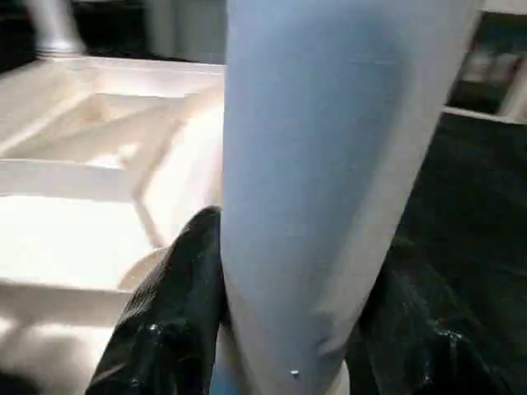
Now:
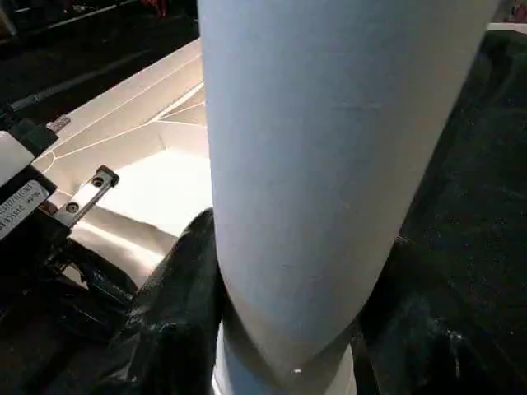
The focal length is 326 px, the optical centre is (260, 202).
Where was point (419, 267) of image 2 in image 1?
on the gripper
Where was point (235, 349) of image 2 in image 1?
on the gripper
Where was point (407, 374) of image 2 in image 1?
on the gripper
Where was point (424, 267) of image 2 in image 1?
on the gripper
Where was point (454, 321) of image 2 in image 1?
on the gripper
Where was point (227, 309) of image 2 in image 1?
on the gripper
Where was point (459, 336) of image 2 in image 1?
on the gripper
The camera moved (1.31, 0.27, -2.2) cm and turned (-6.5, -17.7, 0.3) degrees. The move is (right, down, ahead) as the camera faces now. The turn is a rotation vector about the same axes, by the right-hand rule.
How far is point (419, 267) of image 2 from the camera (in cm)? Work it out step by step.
Same point in image 1: it moves with the camera, so can't triangulate
Depth by eye ≈ 7.0 cm
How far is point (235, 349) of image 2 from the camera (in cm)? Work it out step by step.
Same point in image 1: it moves with the camera, so can't triangulate
Depth by eye ≈ 8.3 cm
